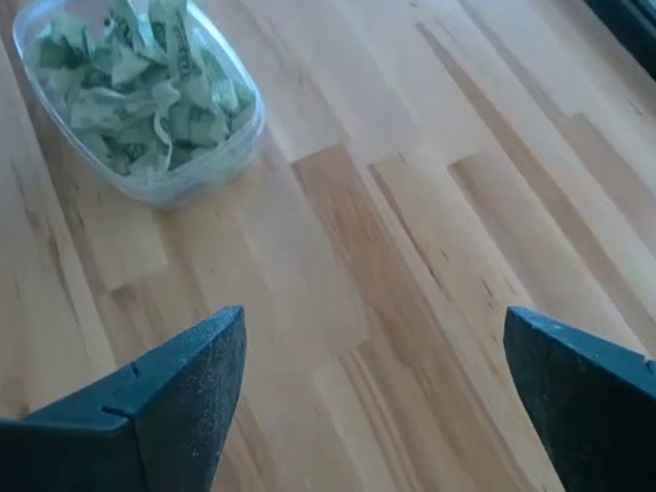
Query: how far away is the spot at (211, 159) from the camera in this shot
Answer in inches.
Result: 9.0 in
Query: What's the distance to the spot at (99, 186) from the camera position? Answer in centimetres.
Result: 26.8 cm
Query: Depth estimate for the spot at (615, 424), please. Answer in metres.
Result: 0.069 m
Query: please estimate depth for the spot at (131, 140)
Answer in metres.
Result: 0.240 m
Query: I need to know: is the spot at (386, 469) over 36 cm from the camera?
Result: No
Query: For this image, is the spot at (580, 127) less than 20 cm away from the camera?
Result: No
